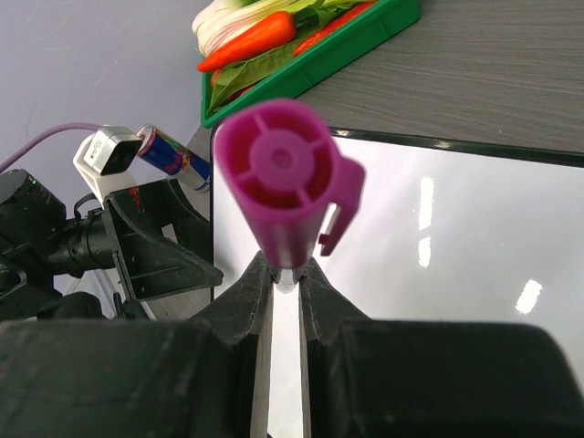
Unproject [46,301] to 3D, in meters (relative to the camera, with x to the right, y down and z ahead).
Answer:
(-0.260, 0.087, 0.371)

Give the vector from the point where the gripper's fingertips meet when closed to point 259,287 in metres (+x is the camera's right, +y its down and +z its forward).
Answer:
(-0.007, 0.002, -0.048)

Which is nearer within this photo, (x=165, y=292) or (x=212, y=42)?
(x=165, y=292)

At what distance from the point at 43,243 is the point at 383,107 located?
41.0 cm

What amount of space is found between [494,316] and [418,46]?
0.397 meters

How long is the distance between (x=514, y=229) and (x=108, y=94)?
691mm

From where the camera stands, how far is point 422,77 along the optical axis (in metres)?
0.437

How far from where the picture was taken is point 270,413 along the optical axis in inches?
13.05

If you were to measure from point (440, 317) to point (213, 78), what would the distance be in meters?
0.562

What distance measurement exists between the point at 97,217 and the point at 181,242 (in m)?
0.085

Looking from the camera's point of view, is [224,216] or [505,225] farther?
[224,216]

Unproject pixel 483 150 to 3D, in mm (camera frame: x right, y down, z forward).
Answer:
(89, -32, 167)

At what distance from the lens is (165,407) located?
31 mm

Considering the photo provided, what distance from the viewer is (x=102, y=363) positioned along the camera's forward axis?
3.2cm

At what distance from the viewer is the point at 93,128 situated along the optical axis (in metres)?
0.649

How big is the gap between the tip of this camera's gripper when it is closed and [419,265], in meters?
0.089

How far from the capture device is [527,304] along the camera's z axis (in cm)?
16.3

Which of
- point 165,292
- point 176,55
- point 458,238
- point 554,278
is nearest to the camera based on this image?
point 554,278

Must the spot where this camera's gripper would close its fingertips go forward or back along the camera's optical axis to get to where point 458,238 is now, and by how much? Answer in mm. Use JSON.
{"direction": "forward", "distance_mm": 32}

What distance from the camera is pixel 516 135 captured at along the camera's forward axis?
344 millimetres

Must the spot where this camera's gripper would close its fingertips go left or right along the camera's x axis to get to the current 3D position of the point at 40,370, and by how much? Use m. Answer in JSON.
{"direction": "left", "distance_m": 0.020}

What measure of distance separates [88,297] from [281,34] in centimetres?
44.8

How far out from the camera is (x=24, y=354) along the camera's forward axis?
0.032 meters

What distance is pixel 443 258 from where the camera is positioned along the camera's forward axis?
0.189 m

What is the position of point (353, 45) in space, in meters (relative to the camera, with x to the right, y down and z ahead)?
(0.083, -0.239, 0.489)

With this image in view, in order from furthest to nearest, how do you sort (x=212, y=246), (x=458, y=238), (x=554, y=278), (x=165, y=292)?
(x=212, y=246) → (x=165, y=292) → (x=458, y=238) → (x=554, y=278)

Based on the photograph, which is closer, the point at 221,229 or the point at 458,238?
the point at 458,238
